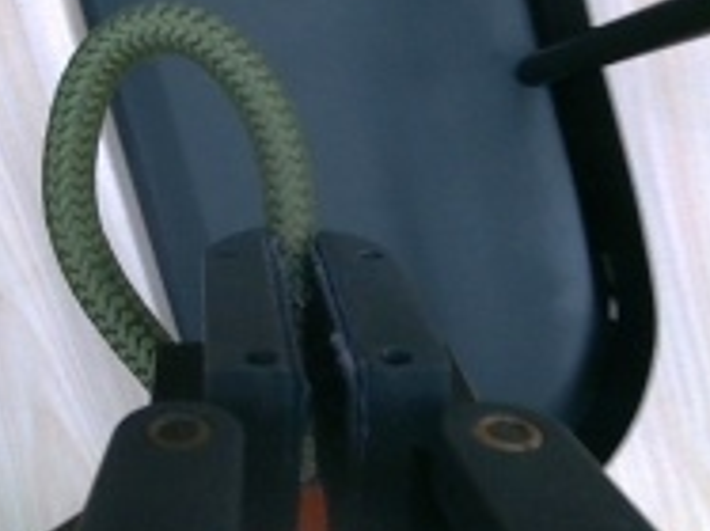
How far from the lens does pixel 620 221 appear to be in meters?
0.294

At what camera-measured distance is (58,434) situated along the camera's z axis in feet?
0.944

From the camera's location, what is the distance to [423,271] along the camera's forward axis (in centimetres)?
30.4

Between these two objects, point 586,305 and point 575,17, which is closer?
point 575,17

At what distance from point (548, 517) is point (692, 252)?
11.09 inches

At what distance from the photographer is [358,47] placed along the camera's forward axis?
290 mm

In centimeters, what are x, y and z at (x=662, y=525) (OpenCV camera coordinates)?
(11.4, 9.8, 33.5)

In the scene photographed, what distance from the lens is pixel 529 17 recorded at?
29.8 cm

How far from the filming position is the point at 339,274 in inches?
3.95

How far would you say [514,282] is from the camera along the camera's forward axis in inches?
12.18

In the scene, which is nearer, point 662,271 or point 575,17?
point 575,17

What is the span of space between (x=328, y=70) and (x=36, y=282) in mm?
128

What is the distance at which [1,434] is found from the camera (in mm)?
284

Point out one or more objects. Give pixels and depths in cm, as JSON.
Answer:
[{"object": "tray", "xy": [328, 5], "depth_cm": 28.7}]

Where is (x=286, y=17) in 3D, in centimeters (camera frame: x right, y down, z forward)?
(-2.4, -8.6, 28.5)

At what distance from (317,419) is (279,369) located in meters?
0.018

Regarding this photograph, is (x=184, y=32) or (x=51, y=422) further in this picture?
(x=51, y=422)

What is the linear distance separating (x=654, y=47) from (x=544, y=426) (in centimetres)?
17.7
